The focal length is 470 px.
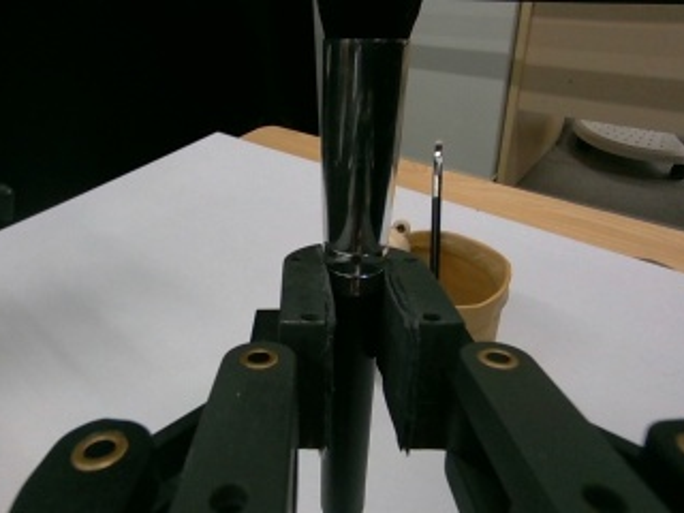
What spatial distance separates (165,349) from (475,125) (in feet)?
4.580

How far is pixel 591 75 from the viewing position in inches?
51.06

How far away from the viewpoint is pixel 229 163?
585mm

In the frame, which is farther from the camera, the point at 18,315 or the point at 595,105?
the point at 595,105

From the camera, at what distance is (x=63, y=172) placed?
1116 millimetres

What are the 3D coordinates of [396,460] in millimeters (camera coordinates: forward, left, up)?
(260, -30, -114)

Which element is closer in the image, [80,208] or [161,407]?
[161,407]

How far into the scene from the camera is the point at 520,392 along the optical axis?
0.063m

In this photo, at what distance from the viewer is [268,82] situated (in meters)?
1.556

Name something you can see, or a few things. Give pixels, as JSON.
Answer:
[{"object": "makeup brush", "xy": [360, 150]}]

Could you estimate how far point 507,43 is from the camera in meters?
1.351

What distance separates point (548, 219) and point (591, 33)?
3.405ft

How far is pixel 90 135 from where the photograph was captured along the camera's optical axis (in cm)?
114.3

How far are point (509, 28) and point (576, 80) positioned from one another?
23.2cm

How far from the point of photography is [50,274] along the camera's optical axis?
414 millimetres

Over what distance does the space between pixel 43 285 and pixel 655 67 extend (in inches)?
55.93

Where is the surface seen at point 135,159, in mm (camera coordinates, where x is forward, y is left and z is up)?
(1266, 582, 274)

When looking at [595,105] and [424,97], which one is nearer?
[595,105]
